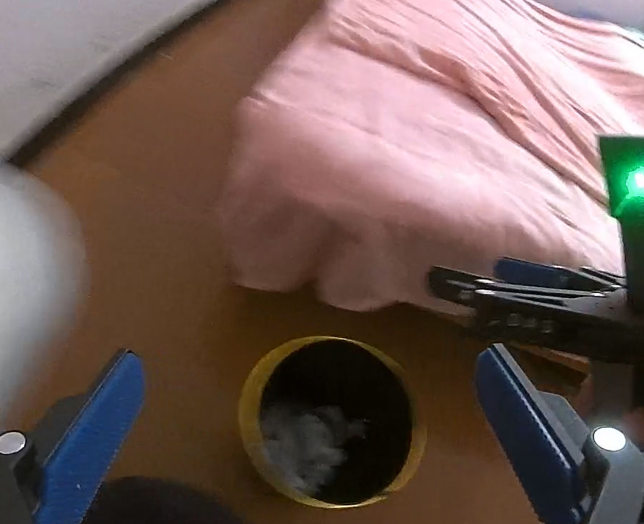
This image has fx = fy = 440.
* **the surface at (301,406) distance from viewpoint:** 0.703 m
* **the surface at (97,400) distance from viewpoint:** 0.083 m
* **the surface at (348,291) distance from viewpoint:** 0.627 m
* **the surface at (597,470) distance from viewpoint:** 0.062 m
